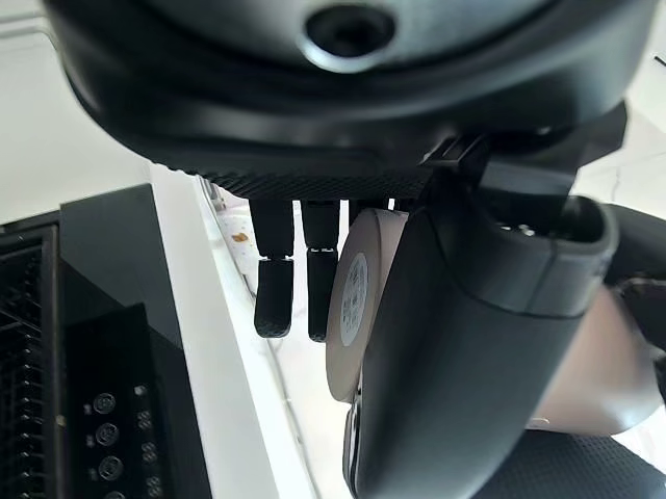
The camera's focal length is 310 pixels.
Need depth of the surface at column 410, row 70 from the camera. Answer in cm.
4.6cm

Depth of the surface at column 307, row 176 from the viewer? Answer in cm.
7.9cm

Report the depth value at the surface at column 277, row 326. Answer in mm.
153mm

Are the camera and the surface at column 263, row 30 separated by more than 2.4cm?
Yep

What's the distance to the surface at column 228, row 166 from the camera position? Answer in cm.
6.4cm

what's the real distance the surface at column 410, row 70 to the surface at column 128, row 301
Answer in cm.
33.6cm

